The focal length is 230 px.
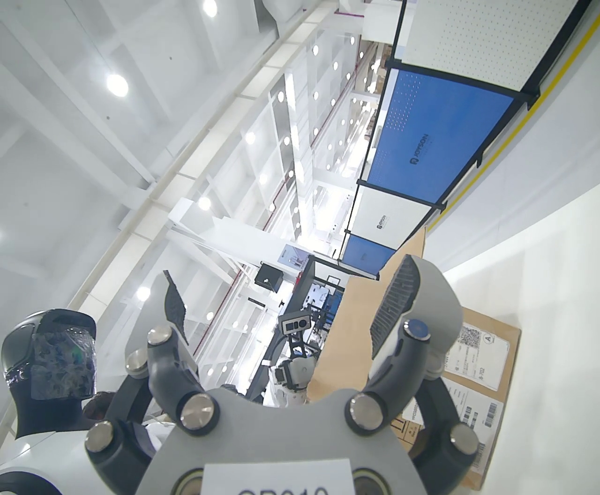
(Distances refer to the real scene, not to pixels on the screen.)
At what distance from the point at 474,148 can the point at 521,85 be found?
689mm

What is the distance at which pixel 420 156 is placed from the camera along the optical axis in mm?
2515

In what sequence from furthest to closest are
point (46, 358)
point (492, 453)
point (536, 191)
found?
point (536, 191) → point (46, 358) → point (492, 453)

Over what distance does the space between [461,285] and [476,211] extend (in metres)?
1.978

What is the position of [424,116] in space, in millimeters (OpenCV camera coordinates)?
(1267, -1262, 2101)

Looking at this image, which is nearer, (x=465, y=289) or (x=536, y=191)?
(x=465, y=289)

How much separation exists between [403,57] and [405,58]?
0.020m

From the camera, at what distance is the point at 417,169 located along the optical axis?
268.1 cm

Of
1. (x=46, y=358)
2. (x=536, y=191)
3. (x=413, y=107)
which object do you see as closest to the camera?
(x=46, y=358)

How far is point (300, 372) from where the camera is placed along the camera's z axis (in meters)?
0.422

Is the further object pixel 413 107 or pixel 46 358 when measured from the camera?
pixel 413 107

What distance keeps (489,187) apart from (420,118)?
2.990 feet

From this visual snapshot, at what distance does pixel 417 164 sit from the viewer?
262.5 centimetres

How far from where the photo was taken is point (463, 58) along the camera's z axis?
62.06 inches

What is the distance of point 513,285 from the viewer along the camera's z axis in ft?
1.205

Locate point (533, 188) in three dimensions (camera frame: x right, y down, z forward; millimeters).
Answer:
(1507, -367, 1309)

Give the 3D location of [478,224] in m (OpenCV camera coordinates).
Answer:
(1.585, -0.190, 1.868)

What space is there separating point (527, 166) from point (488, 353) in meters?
1.883

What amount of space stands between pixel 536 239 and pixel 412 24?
6.884 feet

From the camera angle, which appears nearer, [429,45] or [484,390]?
[484,390]

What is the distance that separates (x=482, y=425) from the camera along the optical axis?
28.2 cm

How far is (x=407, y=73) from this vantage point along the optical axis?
1.848m

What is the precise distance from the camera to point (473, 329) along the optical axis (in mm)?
322
